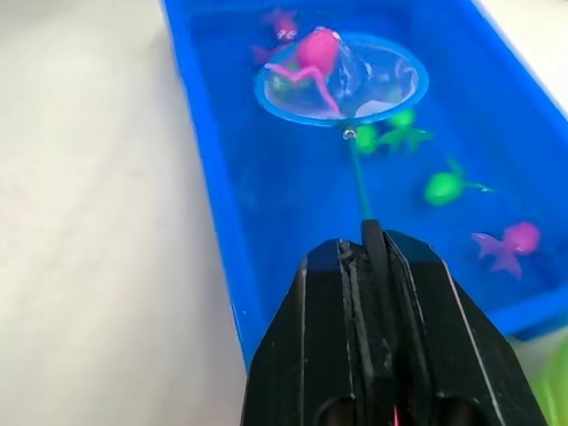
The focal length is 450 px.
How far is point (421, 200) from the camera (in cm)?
25.2
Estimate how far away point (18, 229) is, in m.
0.238
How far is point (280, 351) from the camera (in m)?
0.061
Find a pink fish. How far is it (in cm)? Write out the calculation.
Location: (522, 237)
Edge pixels: (505, 230), (515, 276)
Size in pixels = √((515 − 505)² + (276 − 230)²) = 47 px
Real size ≈ 2.6 cm
Depth = focal length × real size ÷ size in pixels = 450 × 2.6 ÷ 47 = 24.9 cm
